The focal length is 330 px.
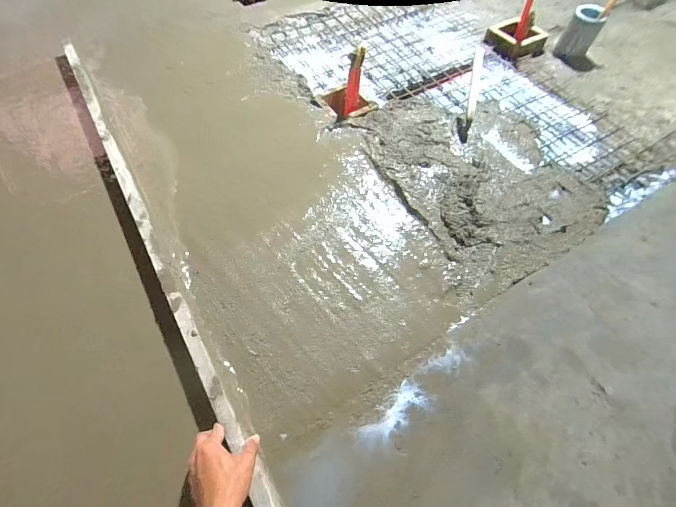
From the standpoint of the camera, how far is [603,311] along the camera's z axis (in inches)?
27.00

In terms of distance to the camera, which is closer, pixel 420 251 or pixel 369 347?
pixel 369 347

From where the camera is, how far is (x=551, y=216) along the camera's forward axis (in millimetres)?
814

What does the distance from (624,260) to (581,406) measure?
0.36 m

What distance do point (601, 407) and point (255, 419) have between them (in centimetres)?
62.1

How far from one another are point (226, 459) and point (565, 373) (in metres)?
0.62

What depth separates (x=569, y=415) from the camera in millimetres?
588

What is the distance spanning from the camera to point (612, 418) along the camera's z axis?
0.59m

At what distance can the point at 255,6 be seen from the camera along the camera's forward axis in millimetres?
1241

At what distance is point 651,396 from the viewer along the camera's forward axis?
0.59 metres

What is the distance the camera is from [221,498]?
15.96 inches

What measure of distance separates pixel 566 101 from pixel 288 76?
89.3 cm

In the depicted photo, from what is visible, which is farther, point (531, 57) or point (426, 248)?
point (531, 57)

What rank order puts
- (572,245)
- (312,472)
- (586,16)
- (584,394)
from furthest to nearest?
(586,16)
(572,245)
(584,394)
(312,472)

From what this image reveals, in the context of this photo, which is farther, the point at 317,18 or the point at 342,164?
the point at 317,18

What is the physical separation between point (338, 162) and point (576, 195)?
2.029 ft

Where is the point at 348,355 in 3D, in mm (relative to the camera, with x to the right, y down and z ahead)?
(20, 194, 626)

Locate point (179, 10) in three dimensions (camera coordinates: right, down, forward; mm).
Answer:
(-593, -912, 1228)

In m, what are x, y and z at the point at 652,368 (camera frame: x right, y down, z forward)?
(0.653, 0.239, 0.686)

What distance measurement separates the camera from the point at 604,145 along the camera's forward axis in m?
0.96

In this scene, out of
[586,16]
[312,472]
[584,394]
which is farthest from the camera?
[586,16]

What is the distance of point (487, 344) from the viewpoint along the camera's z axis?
64.5cm

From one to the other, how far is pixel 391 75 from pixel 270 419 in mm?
1085
